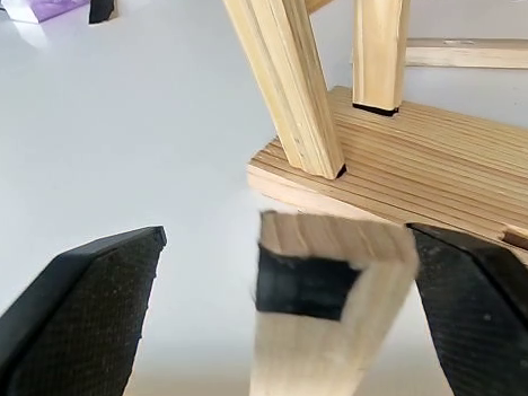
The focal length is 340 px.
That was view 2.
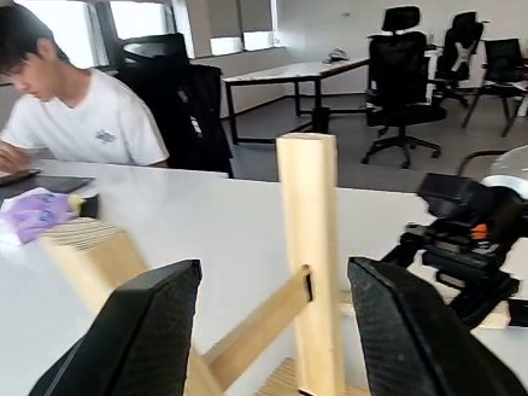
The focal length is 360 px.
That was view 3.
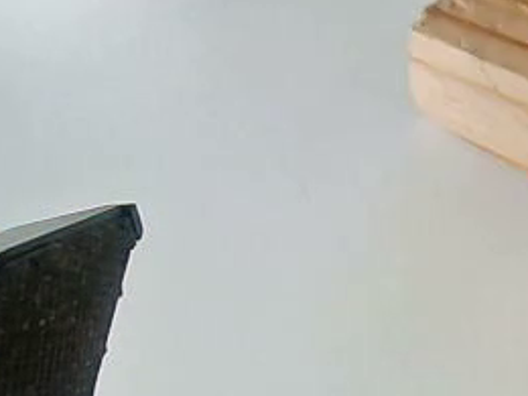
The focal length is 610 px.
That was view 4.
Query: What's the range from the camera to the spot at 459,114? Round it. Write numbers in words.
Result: Fourteen centimetres
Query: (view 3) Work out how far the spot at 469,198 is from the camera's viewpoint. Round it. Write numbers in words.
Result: Twenty-seven centimetres
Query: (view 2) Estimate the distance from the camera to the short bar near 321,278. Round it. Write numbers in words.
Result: Seven centimetres
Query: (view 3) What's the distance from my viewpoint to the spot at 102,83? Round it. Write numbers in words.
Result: One hundred sixteen centimetres
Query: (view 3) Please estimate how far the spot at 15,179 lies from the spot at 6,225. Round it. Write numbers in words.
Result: Forty-six centimetres
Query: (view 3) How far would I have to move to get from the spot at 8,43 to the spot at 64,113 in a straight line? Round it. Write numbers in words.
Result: Twenty-three centimetres
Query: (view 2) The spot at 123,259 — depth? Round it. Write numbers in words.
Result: Eight centimetres
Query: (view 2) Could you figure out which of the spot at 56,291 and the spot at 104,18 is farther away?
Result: The spot at 104,18
